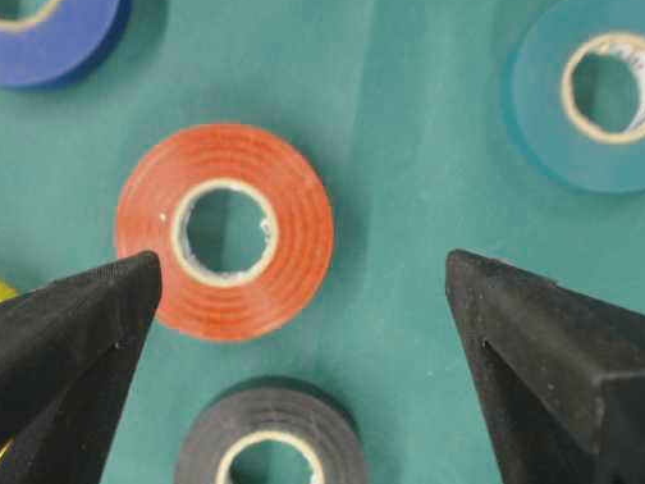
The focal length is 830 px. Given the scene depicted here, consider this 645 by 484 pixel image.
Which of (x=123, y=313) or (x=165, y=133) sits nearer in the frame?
(x=123, y=313)

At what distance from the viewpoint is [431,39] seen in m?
0.289

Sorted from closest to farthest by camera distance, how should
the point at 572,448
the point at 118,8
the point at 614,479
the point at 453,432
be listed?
the point at 614,479 < the point at 572,448 < the point at 118,8 < the point at 453,432

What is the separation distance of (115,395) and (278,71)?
7.05 inches

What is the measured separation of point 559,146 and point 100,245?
0.528 ft

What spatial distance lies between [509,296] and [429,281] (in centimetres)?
17.7

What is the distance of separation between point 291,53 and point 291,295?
84mm

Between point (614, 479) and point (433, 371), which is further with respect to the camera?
point (433, 371)

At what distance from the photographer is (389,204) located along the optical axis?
0.961 ft

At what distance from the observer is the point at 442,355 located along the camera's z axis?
11.69 inches

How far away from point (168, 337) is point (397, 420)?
3.42 inches

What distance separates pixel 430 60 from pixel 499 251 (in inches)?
2.80

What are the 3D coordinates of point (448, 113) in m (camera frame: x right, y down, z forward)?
(0.044, -0.045, 0.291)

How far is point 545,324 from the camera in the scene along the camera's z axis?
105 millimetres

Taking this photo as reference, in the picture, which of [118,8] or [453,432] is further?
[453,432]

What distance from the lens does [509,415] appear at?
0.125 metres

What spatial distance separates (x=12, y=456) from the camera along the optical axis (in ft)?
0.395

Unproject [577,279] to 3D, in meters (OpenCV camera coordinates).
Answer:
(0.091, 0.013, 0.296)

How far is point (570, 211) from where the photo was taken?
0.294 m

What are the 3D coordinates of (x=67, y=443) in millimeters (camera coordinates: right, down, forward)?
(-38, 30, 122)

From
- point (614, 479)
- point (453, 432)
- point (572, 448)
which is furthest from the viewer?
point (453, 432)

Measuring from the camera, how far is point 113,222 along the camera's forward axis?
292mm

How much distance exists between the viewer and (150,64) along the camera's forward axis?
28.8cm
